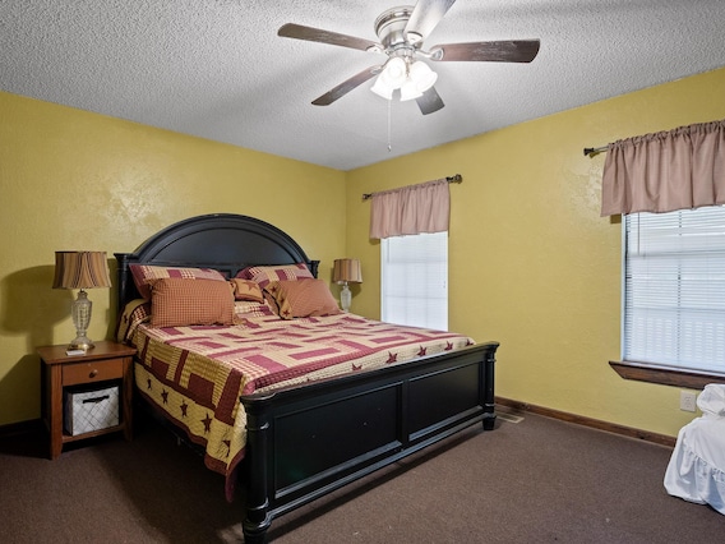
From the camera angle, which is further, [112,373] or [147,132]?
[147,132]

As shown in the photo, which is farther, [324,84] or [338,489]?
[324,84]

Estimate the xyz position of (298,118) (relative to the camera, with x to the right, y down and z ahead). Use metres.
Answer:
(-0.54, -1.27, 3.34)

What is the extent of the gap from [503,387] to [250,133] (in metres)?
3.18

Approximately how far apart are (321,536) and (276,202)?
3284 mm

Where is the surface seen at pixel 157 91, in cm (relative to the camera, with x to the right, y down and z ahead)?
(-144, -126, 279)

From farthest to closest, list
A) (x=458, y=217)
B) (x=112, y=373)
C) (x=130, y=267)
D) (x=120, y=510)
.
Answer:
(x=458, y=217) → (x=130, y=267) → (x=112, y=373) → (x=120, y=510)

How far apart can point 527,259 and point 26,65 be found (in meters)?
3.77

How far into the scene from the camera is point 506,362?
357 centimetres

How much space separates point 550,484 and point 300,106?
2.97m

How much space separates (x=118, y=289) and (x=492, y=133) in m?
3.43

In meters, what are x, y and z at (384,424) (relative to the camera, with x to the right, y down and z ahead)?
(0.12, 0.83, 2.23)

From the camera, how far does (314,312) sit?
3640 mm

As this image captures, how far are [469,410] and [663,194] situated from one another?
75.0 inches

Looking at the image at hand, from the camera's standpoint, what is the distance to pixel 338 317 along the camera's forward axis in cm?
372

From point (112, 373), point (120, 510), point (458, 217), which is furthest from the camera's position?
point (458, 217)

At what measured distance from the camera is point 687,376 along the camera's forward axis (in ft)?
8.81

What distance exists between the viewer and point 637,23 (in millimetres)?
2154

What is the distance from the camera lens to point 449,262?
4.00 metres

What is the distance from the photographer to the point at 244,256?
390cm

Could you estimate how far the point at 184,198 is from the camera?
3.62m

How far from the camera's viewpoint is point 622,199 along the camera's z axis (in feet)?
9.54

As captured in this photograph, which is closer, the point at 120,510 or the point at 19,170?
the point at 120,510
